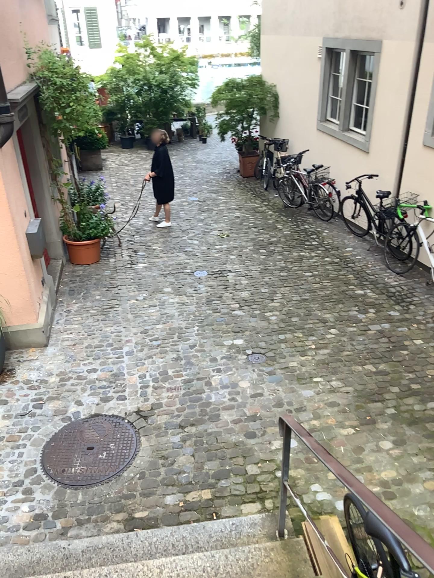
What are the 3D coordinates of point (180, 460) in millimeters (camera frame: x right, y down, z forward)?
(-254, 1284, 3465)

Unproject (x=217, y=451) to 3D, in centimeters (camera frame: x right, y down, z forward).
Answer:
(1, 124, 353)

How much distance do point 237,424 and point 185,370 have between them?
2.80 feet

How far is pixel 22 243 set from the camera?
4.49 meters

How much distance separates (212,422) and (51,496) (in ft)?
4.16

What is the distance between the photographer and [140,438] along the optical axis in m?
3.69

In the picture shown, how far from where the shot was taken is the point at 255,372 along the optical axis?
4383 millimetres

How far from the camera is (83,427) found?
3.82 m

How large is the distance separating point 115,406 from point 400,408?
232cm

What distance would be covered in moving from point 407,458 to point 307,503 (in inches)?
45.6

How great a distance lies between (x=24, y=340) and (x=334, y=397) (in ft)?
9.80

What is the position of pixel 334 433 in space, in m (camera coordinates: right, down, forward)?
(0.89, 1.14, 3.62)

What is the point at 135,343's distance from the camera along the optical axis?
488 cm

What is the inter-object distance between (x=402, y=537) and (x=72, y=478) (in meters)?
2.69

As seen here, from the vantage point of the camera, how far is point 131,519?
3014mm

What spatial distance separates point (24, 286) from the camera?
180 inches

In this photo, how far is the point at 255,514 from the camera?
2969 millimetres

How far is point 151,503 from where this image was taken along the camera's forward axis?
10.3 ft
